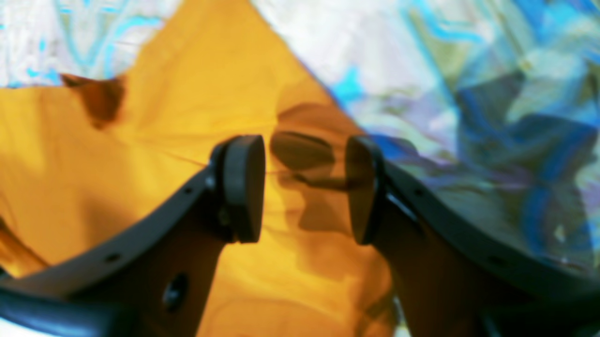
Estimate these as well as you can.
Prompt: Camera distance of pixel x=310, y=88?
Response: 13.3 cm

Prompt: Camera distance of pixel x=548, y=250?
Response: 11.0 cm

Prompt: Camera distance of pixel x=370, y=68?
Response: 12.0 cm

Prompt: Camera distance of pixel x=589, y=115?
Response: 9.4 cm

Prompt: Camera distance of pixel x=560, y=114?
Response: 9.8 cm

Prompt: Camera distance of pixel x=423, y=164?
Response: 12.2 cm

